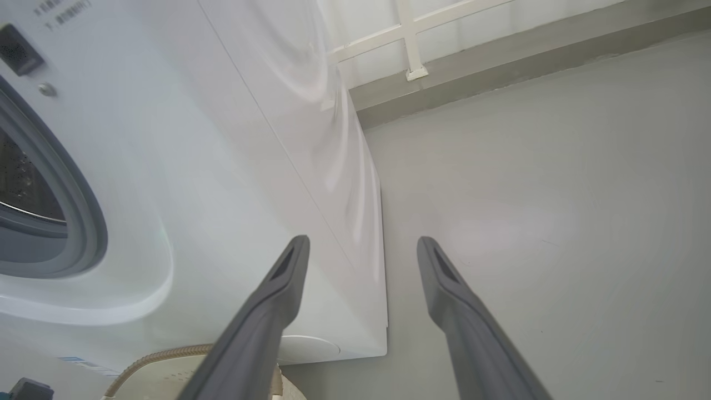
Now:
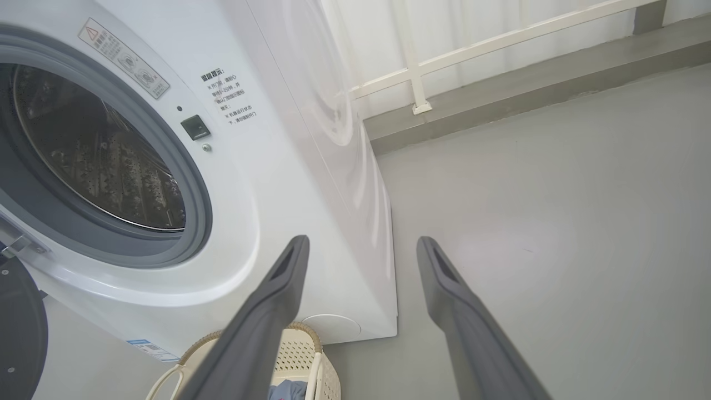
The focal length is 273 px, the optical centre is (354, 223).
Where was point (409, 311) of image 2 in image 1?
[401, 320]
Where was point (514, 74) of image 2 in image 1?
[521, 35]
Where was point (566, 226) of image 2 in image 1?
[595, 213]
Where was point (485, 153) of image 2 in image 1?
[490, 125]
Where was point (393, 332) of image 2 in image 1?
[381, 351]
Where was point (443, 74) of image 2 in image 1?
[441, 35]
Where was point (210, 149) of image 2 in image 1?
[53, 92]
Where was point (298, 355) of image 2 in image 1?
hidden
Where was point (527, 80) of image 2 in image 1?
[538, 41]
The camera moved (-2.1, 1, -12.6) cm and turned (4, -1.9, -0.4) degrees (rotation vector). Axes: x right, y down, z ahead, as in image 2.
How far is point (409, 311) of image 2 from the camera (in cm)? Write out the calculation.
Same point in image 1: (401, 320)
Lens distortion: small
Without the rotation = (401, 320) rotated by (-4, 1.9, 0.4) degrees = (411, 343)
Parallax in y = 343 − 311 = 32 px
Pixels from centre = 343 − 223 = 120 px
Depth = (focal length × move down − pixels from centre × move ahead) ÷ parallax = (273 × 1 − 120 × (-12.6)) ÷ 32 = (273 − (-1512)) ÷ 32 = 1785 ÷ 32 = 55.8 cm
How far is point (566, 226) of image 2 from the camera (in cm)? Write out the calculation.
Same point in image 1: (595, 213)
Lens distortion: too large to triangulate
Depth ≈ 57.1 cm
